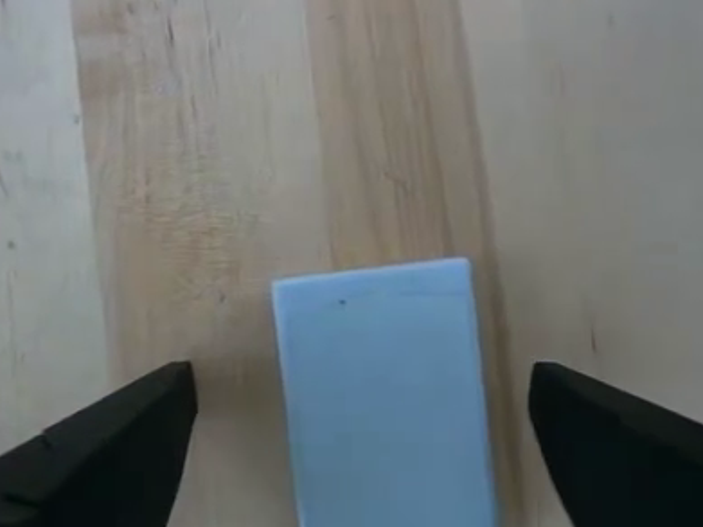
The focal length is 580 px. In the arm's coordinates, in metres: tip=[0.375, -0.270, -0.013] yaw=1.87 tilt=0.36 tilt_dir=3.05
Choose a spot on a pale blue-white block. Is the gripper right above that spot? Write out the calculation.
Pale blue-white block: at (389, 423)
Going straight down, the gripper lands at: (366, 383)
Offset right in the image: about 0.000 m
Offset up in the image: about -0.003 m
Image right, in the arm's axes = (cos(yaw), sin(yaw)) = (cos(1.87), sin(1.87)) = (-0.295, 0.956)
Image up, in the arm's axes = (-sin(yaw), cos(yaw)) = (-0.956, -0.295)
Move = offset right * image right + offset up * image up = 0.000 * (-0.295, 0.956) + (-0.003) * (-0.956, -0.295) = (0.003, 0.001) m
Goal = tip + move = (0.375, -0.270) + (0.003, 0.001) = (0.378, -0.269) m
Distance to move = sqrt(0.003^2 + 0.001^2) = 0.003 m
Lined up (within 0.02 m)? 0.003 < 0.02, so yes
